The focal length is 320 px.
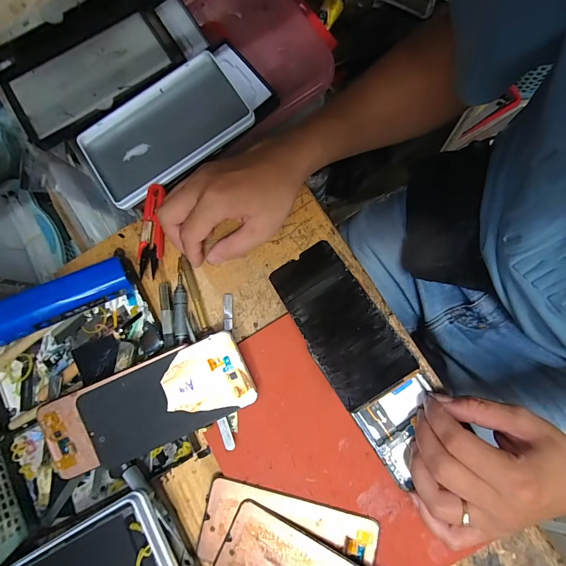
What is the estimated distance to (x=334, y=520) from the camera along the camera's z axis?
0.28 m

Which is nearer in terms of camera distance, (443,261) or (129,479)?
(129,479)

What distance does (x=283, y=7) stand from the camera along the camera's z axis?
1.293 feet

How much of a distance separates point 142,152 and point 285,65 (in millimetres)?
201

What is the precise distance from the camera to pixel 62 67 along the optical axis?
37.8 cm

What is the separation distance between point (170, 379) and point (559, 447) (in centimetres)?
31.4

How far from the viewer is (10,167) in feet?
1.59

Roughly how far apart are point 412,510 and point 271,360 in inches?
6.95

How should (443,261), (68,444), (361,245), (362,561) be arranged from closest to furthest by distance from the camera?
(362,561) < (68,444) < (443,261) < (361,245)

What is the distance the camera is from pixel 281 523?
283 mm

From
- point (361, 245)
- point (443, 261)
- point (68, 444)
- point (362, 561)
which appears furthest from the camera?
point (361, 245)

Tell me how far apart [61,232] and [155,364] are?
0.983 feet

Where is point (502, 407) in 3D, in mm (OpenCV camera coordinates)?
(177, 99, 246)

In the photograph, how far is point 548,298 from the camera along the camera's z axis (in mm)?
308

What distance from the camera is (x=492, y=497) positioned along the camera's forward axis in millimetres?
215

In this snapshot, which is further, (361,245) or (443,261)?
(361,245)

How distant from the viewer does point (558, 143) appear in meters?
0.21

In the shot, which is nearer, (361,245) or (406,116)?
(406,116)

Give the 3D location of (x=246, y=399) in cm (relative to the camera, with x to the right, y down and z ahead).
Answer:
(-3.2, 10.5, 29.1)

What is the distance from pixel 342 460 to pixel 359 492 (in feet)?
0.10

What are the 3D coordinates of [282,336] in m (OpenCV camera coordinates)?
(0.001, 0.052, 0.311)

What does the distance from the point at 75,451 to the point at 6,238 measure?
34.1 cm

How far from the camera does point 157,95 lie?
0.37 meters
